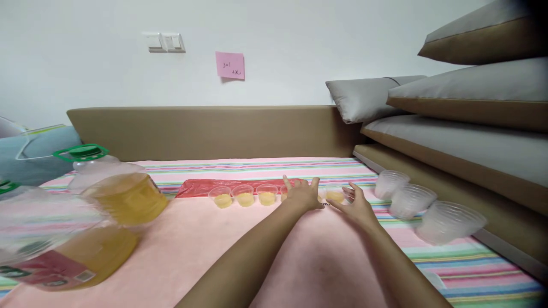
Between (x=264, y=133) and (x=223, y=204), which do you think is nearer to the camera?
(x=223, y=204)

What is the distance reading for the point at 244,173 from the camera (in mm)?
613

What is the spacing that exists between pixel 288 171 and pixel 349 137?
0.464 meters

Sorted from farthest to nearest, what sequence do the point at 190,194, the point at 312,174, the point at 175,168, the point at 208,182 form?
the point at 175,168, the point at 312,174, the point at 208,182, the point at 190,194

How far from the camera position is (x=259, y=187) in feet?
1.436

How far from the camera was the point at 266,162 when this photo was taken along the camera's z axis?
69.9 centimetres

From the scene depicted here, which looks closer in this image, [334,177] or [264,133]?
[334,177]

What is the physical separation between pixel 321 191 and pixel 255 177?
0.272 m

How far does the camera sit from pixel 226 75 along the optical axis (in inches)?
28.28

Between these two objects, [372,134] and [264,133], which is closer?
[372,134]

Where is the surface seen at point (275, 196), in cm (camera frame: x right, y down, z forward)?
(2.2, 18.6, 46.0)

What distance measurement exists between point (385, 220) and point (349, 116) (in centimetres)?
49.7

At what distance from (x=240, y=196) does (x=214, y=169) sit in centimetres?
26.4

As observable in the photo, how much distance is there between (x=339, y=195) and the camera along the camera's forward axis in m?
0.444

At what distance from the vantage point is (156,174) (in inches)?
24.60

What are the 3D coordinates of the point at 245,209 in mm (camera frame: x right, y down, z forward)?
(-74, 232, 433)

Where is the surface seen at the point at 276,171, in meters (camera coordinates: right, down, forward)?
(0.036, 0.100, 0.624)

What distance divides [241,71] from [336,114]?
591 mm

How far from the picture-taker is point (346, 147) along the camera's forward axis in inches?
31.56

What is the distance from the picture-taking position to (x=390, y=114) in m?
0.539

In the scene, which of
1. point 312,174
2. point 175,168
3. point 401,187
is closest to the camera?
point 401,187

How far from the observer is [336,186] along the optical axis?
1.479 feet

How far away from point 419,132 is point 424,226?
369 mm
